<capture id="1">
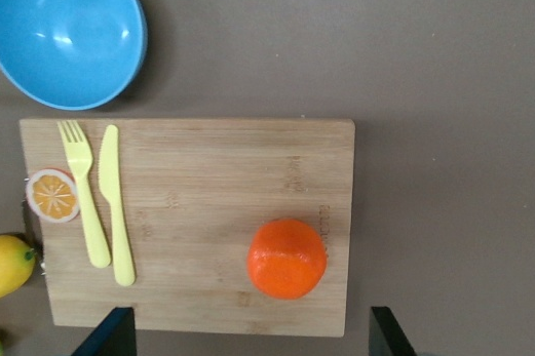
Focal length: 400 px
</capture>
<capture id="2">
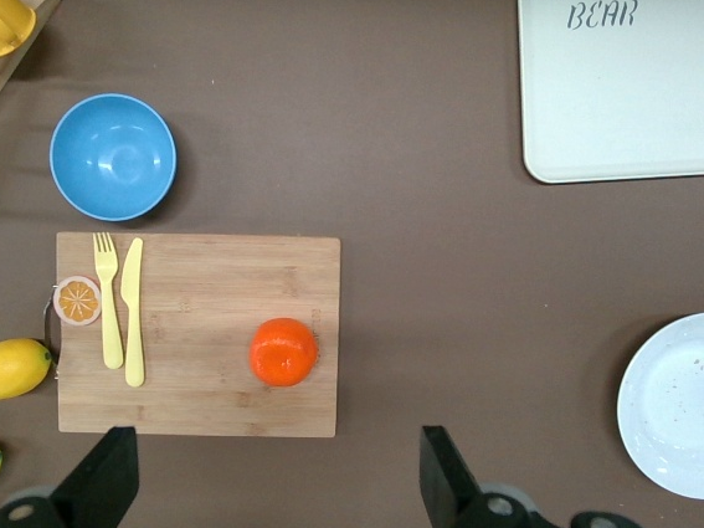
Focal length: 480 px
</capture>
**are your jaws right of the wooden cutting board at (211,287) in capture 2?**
yes

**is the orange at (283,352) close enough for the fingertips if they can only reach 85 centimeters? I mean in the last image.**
yes

